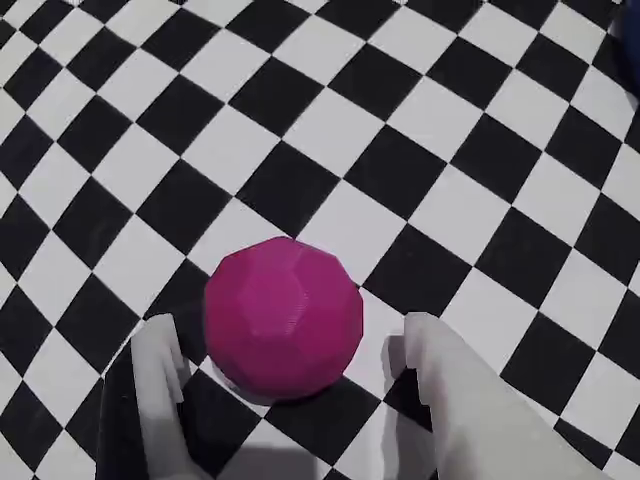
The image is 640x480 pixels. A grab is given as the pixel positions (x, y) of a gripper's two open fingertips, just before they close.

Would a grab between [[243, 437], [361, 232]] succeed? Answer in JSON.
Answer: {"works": true}

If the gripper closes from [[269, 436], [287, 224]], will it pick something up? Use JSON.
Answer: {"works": true}

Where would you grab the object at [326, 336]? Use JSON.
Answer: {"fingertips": [[190, 399], [391, 258]]}

